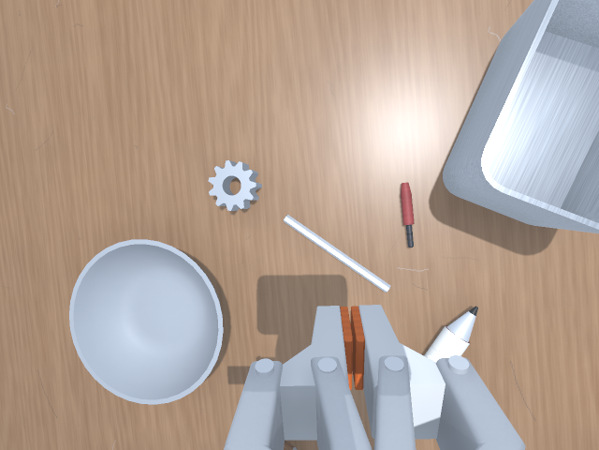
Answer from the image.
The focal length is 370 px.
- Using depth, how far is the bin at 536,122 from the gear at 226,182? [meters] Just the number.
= 0.188
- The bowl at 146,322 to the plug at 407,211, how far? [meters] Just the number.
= 0.191
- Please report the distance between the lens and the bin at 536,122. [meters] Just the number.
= 0.214
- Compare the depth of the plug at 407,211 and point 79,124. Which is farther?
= point 79,124
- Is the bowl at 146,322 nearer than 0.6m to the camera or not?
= Yes.
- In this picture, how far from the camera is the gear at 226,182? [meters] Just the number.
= 0.241
